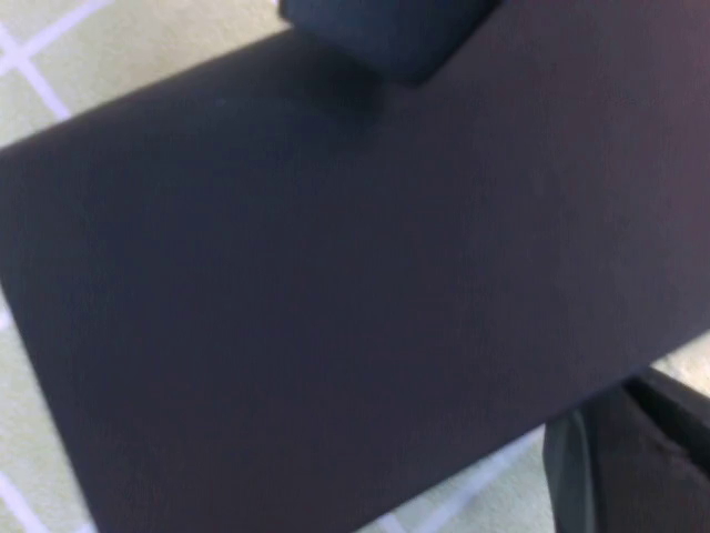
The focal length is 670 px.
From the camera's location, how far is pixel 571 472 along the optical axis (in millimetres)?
101

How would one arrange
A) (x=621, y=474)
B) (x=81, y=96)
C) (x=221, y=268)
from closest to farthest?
(x=621, y=474), (x=221, y=268), (x=81, y=96)

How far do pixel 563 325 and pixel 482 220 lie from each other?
0.019m

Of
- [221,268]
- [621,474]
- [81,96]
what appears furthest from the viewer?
[81,96]

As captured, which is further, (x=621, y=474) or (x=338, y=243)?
(x=338, y=243)

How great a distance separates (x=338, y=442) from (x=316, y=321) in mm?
17

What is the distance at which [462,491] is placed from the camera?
131 millimetres

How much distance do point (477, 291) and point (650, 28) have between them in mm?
52

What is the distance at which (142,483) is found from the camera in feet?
0.295

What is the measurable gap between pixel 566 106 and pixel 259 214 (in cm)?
5.0

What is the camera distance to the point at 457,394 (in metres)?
0.095

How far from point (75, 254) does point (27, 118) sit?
5.7cm

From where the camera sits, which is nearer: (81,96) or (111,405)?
(111,405)

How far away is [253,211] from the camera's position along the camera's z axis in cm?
9.7

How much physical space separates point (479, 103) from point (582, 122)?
0.016 meters

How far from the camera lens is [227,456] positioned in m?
0.091

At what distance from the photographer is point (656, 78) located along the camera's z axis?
106 millimetres

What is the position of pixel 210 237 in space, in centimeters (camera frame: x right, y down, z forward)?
(-2.0, -0.6, 9.6)

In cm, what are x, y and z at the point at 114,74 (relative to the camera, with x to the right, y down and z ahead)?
(-4.8, -4.1, 13.9)

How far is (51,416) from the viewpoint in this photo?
9.0 cm

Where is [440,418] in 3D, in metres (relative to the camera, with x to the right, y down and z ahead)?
(0.013, 0.020, 0.094)

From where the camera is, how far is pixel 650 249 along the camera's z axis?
10.2 cm

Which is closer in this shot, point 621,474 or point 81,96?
point 621,474
